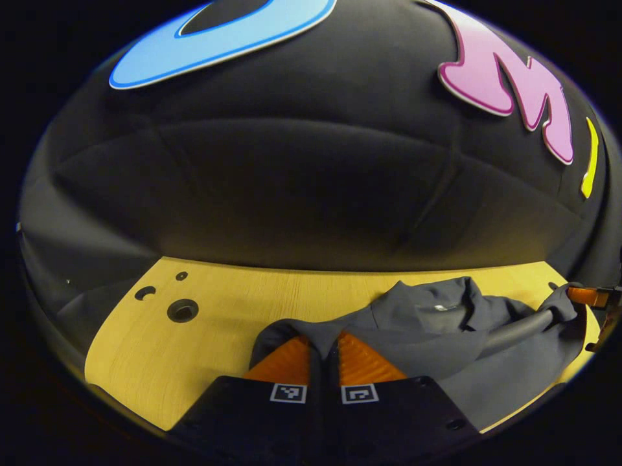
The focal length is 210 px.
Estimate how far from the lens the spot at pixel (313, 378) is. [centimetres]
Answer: 7.5cm, roughly.
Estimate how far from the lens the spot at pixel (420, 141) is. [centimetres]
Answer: 17.2cm, roughly.
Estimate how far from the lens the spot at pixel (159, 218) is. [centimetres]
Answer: 26.3cm, roughly.
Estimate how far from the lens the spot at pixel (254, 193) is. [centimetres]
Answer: 22.9cm, roughly.
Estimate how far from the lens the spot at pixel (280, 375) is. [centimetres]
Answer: 7.6cm, roughly.
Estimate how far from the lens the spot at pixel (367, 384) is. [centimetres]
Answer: 6.3cm, roughly.
